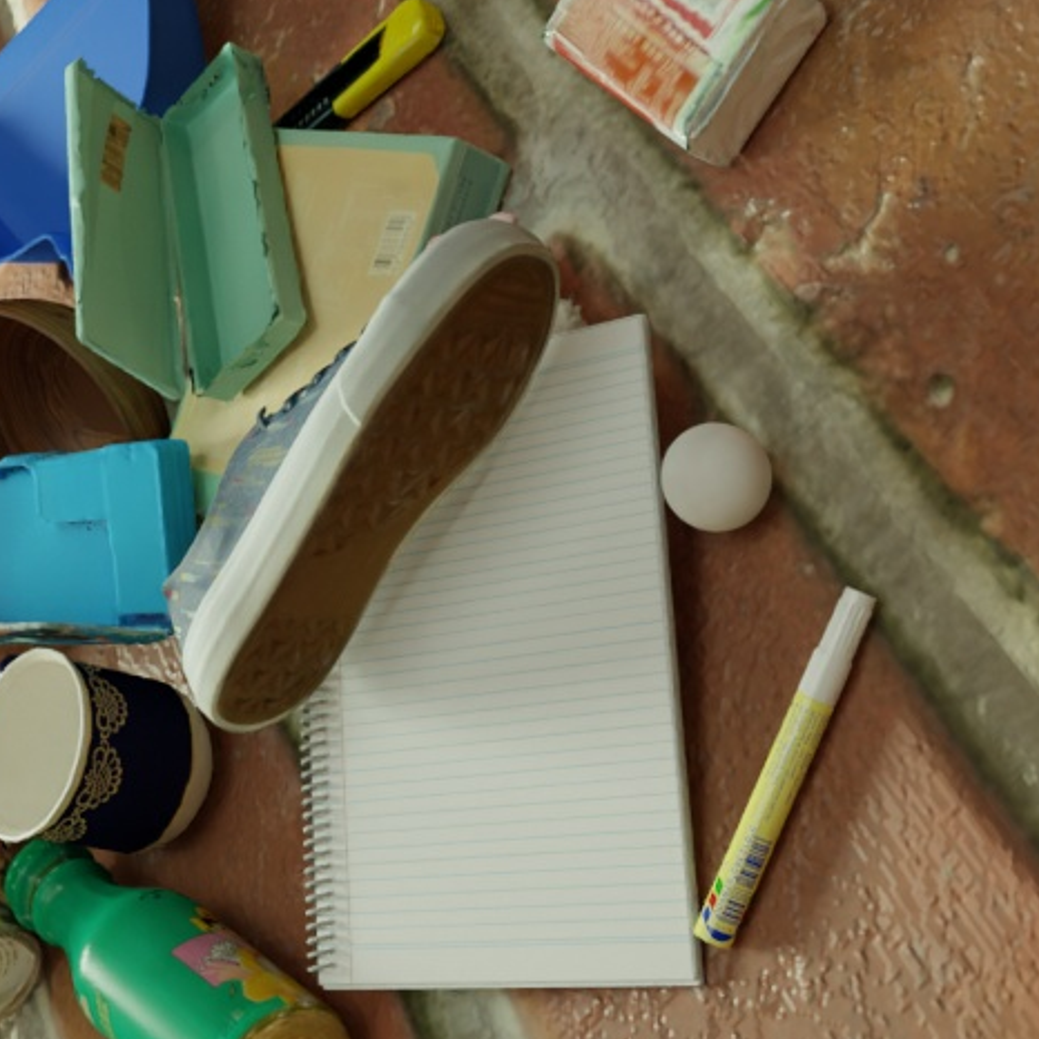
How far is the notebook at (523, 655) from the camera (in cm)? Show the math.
Edges: (561, 328), (604, 986)
True size across the view ~ 26.0 cm
Size in pixels = sqrt((604 - 561)**2 + (986 - 328)**2) = 659 px
Focal length ~ 2050 px
Depth = focal length * true size / size in pixels = 2050 * 26.0 / 659 = 80.9 cm
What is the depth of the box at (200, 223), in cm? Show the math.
Edges: (209, 62), (243, 389)
True size across the view ~ 15.6 cm
Size in pixels = sqrt((243 - 209)**2 + (389 - 62)**2) = 329 px
Depth = focal length * true size / size in pixels = 2050 * 15.6 / 329 = 97.2 cm
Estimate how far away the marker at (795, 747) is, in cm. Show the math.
Edges: (863, 592), (709, 944)
True size across the view ~ 13.4 cm
Size in pixels = sqrt((863 - 709)**2 + (944 - 592)**2) = 384 px
Depth = focal length * true size / size in pixels = 2050 * 13.4 / 384 = 71.5 cm
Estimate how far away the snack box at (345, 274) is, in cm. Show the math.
Edges: (509, 170), (196, 492)
True size across the view ~ 20.9 cm
Size in pixels = sqrt((509 - 196)**2 + (492 - 170)**2) = 449 px
Depth = focal length * true size / size in pixels = 2050 * 20.9 / 449 = 95.4 cm
